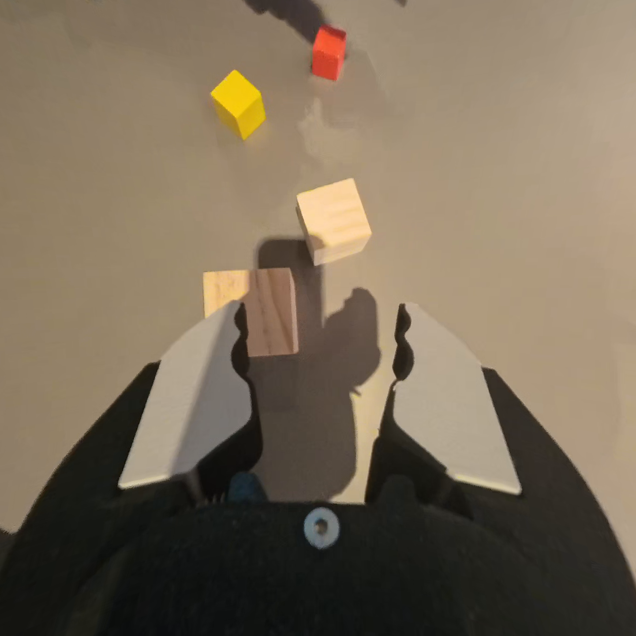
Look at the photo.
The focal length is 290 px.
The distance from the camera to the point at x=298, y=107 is 0.235 meters.
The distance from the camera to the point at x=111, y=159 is 0.229 meters.
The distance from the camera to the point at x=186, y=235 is 0.226 meters.
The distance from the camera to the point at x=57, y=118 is 0.231 meters.
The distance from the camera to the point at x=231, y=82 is 0.209 meters.
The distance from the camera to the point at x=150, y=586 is 0.042 meters.
